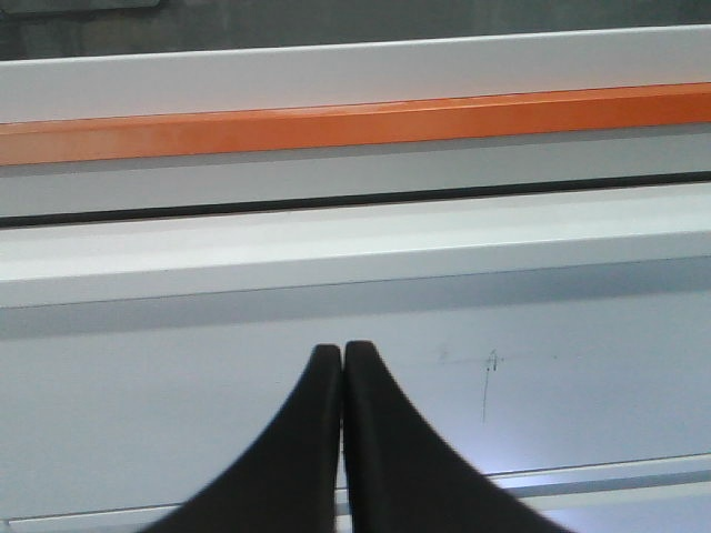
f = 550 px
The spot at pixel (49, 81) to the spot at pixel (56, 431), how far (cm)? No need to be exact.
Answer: 23 centimetres
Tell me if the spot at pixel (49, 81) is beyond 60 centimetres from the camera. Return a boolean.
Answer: false
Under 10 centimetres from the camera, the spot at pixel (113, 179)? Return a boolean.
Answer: false
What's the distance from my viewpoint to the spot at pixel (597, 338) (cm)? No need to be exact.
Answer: 39 centimetres
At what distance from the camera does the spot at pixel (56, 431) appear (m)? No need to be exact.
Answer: 0.38 metres
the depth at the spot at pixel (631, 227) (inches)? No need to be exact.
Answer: 14 inches
